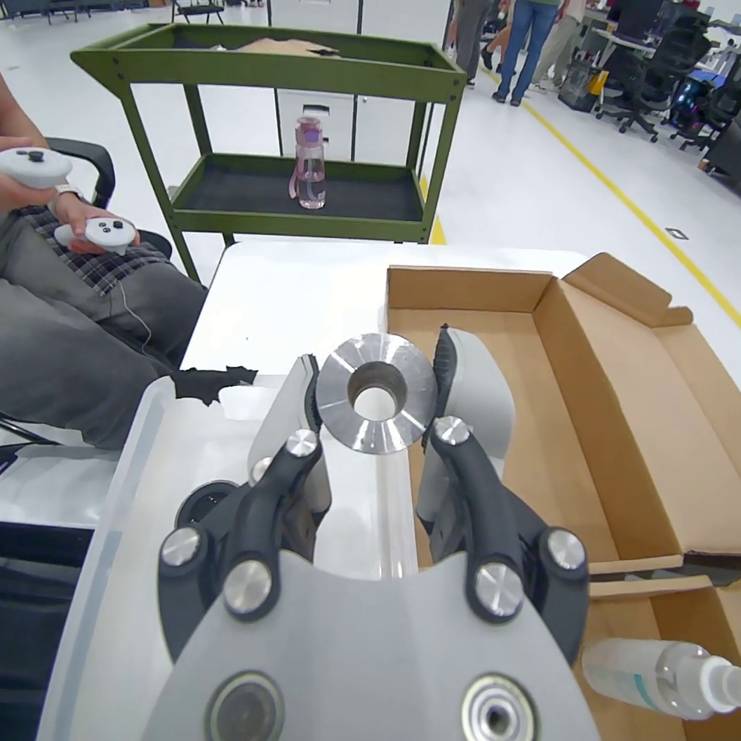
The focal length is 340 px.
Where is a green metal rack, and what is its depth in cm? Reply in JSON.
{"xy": [229, 194], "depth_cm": 95.0}
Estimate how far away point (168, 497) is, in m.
0.30
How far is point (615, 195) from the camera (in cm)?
210.4
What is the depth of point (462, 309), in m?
0.46
